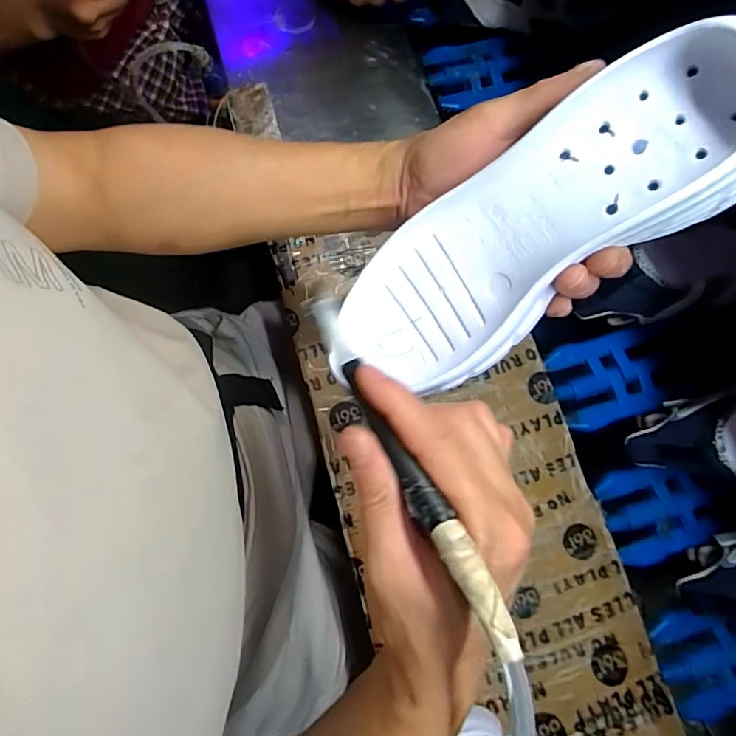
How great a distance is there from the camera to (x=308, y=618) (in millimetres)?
610

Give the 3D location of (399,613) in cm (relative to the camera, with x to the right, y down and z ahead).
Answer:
(1.1, 10.2, 23.4)

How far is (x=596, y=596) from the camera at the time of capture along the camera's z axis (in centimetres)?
53.6

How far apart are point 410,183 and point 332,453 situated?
0.298 meters

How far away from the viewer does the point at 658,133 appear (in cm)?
24.5

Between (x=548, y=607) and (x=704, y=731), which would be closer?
(x=548, y=607)

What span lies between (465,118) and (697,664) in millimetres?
577

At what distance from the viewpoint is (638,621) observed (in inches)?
21.30

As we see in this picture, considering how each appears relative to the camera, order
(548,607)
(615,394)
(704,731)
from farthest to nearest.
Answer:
(704,731)
(615,394)
(548,607)

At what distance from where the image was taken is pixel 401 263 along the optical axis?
317mm

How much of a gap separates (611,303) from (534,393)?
0.406 ft

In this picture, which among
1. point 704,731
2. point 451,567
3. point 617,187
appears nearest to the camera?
point 451,567

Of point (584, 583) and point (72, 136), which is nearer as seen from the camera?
point (72, 136)

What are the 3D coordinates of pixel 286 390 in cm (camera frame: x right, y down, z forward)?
(-10.3, 2.2, 61.2)

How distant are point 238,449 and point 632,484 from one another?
16.90 inches

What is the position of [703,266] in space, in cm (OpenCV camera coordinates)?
(34.0, -11.1, 54.3)

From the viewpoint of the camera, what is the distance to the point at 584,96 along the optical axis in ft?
0.802

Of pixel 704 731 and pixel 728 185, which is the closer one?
pixel 728 185

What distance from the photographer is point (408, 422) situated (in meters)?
0.227

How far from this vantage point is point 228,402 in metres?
0.404

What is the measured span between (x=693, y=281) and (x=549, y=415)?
193 millimetres

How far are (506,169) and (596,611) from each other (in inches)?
17.49

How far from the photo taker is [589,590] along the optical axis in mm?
536
